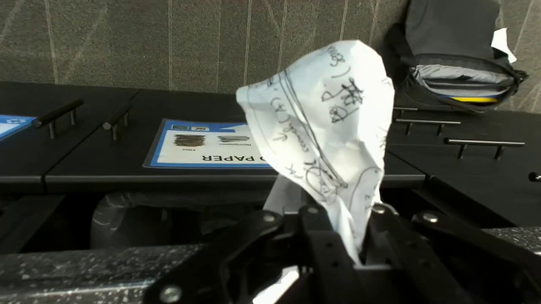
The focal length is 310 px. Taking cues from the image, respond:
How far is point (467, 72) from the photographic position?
92.4 cm

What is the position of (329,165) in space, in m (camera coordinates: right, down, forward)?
(0.024, 0.005, 0.129)

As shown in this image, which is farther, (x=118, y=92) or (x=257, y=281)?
(x=118, y=92)

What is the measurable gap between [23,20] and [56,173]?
0.745 m

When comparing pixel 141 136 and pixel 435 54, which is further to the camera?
pixel 435 54

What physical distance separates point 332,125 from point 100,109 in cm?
57.7

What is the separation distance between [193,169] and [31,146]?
0.659 feet

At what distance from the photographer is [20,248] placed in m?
0.242

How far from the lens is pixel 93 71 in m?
0.881

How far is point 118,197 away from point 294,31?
0.782 metres

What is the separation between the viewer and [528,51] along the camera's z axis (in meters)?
1.174

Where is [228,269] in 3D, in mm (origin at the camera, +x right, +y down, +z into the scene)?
(-13, 35, 93)

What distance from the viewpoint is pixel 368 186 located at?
4.84 inches

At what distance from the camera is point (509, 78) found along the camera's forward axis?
3.128 feet

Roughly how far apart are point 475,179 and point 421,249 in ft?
1.284

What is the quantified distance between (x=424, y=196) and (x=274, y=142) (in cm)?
31.8

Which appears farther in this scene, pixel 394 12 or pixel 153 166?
pixel 394 12

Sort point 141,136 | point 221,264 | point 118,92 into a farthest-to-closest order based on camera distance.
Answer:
1. point 118,92
2. point 141,136
3. point 221,264

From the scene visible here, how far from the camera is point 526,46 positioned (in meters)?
1.165

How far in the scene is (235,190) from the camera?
0.366 m

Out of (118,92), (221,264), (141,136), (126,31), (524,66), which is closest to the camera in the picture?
(221,264)

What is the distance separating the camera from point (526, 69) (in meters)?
1.198

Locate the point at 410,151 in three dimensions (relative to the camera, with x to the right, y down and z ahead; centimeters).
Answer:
(22.7, -0.4, 50.6)
